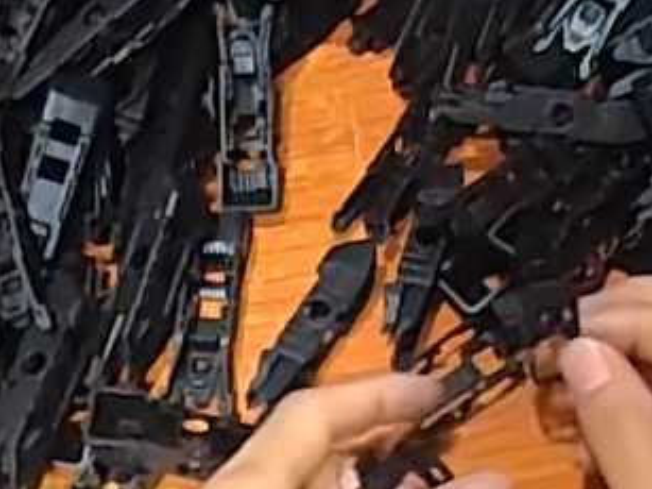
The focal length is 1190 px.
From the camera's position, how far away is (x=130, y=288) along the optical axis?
346 millimetres

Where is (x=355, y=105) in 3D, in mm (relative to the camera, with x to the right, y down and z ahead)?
(10, -48, 414)

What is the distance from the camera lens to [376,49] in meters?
0.423

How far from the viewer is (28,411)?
313 mm

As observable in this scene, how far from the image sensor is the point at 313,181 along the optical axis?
39.7 centimetres

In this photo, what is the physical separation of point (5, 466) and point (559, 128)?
7.63 inches

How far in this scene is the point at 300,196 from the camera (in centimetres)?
39.3

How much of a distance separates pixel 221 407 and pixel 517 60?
146 millimetres

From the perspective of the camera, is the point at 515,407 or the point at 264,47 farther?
the point at 264,47

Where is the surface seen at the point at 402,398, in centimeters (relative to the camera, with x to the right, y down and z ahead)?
(2.0, 4.0, 30.9)

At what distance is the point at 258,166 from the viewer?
1.274ft

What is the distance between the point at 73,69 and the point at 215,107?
0.049 meters

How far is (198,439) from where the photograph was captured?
331 mm

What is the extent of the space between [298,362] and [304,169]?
0.082m

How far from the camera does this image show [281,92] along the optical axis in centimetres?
41.6

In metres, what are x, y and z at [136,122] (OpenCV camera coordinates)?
(-0.058, -0.037, 0.368)

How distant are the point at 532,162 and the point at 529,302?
1.82 inches

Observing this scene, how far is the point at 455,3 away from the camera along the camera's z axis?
0.381 metres

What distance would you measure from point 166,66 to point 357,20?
0.088 metres
